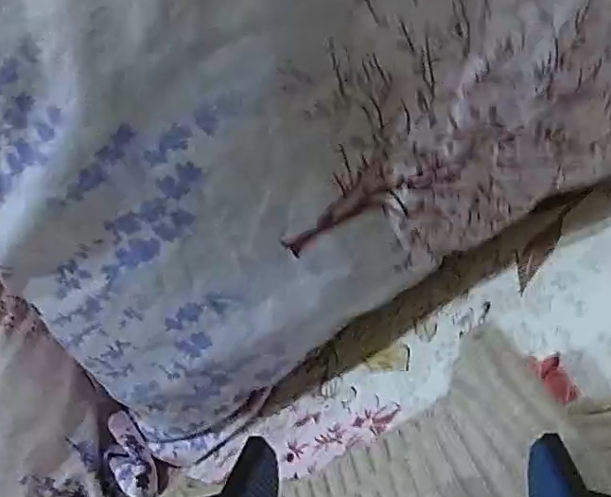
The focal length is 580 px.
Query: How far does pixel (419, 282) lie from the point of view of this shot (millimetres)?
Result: 225 mm from the camera.
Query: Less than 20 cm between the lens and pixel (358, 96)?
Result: yes
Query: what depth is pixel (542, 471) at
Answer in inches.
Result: It's 3.8 in away.
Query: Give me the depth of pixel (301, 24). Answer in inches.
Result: About 5.9 in.
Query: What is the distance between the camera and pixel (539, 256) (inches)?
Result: About 7.5 in.
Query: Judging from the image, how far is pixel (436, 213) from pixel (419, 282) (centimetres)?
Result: approx 4.8 cm
